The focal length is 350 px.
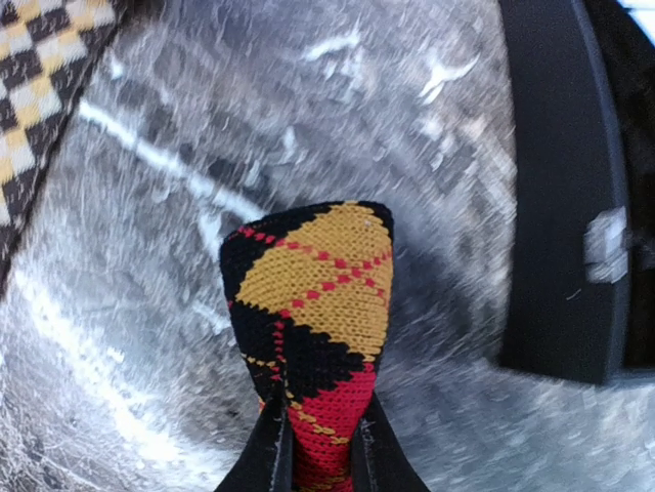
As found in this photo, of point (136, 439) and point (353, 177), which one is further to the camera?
point (353, 177)

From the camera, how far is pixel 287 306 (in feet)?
0.232

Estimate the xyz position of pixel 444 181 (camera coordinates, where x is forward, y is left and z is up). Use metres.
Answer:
(0.182, -0.070, 0.034)

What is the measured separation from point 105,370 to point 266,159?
0.117 metres

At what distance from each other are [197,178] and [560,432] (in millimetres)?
292

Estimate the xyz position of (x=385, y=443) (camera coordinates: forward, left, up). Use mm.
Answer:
(60, -13, -39)

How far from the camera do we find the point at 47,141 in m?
0.121

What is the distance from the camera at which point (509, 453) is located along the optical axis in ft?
0.577

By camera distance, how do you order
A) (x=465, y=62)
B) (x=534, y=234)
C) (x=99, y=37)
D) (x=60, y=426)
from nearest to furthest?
(x=60, y=426) → (x=99, y=37) → (x=534, y=234) → (x=465, y=62)

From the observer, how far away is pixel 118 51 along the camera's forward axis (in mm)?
139

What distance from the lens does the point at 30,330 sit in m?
0.114

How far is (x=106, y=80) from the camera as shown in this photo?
13.6 centimetres

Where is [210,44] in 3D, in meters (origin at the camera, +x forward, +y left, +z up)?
(0.154, 0.055, 0.102)

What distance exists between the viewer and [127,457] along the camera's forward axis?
119 mm

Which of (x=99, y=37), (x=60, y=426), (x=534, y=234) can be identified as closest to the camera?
(x=60, y=426)

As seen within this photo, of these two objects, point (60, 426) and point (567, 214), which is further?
point (567, 214)

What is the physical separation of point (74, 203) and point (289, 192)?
98 mm

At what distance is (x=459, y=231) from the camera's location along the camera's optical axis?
0.593 feet

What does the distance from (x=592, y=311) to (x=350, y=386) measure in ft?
0.434

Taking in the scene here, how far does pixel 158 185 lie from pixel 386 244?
107 millimetres

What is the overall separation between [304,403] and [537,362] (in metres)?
0.143

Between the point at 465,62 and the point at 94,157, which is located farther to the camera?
the point at 465,62

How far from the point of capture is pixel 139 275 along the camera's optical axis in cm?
13.3
